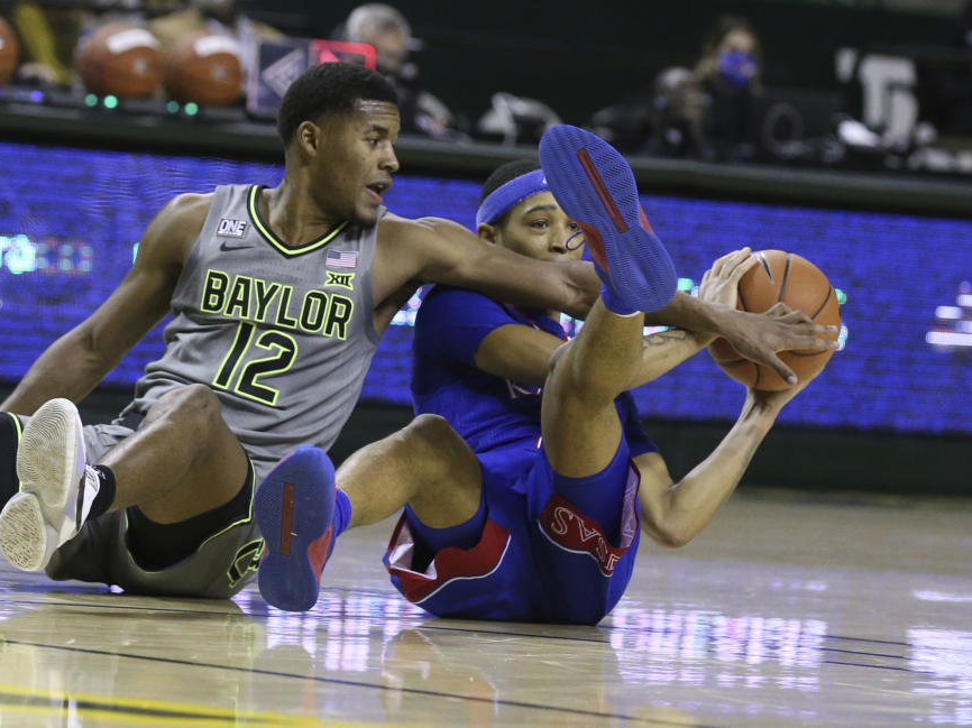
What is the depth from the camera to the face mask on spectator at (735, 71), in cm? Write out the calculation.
Edge pixels: (717, 67), (757, 67)
Physical size across the line of sight ≈ 24.6 cm
Apparent size = 757 − 717 = 40 px
Focal length ≈ 2890 px
Depth = focal length × physical size / apparent size = 2890 × 24.6 / 40 = 1777.3 cm
